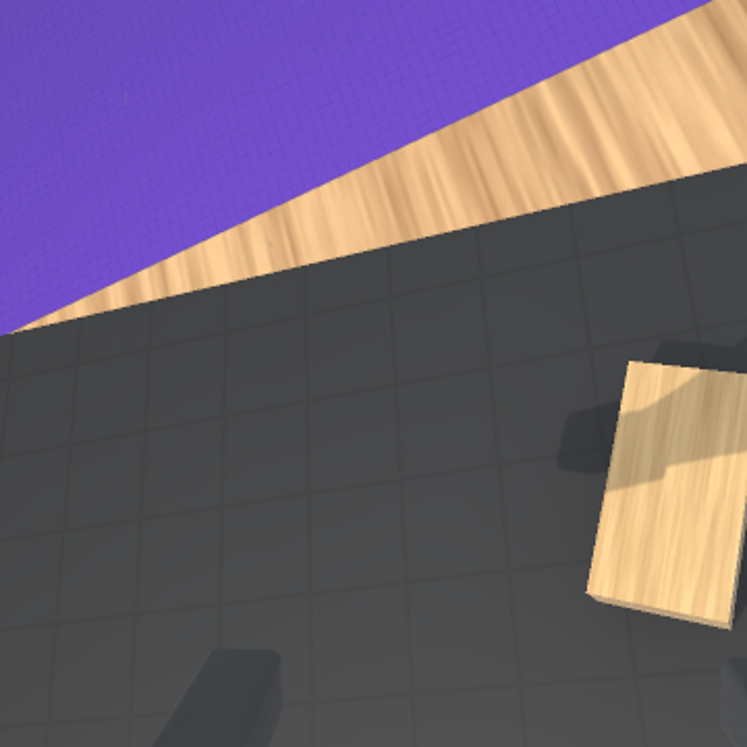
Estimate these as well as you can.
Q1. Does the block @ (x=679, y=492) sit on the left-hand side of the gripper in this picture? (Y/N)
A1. N

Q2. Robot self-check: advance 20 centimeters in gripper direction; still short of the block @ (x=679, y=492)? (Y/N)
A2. N

